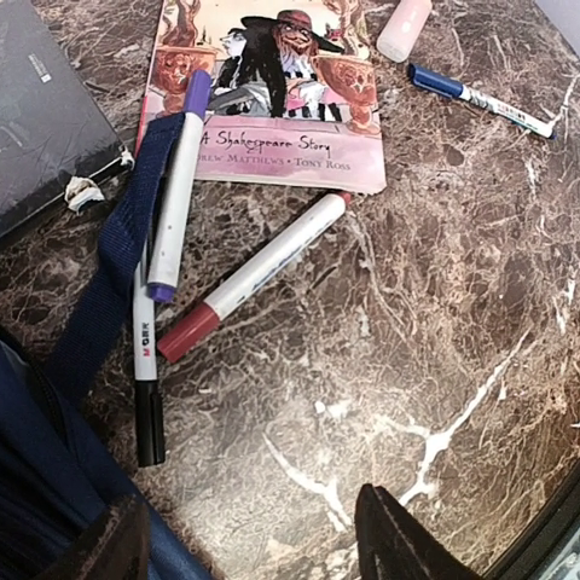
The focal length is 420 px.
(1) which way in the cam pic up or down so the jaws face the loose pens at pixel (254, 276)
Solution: up
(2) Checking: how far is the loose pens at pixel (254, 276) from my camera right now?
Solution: 196 mm
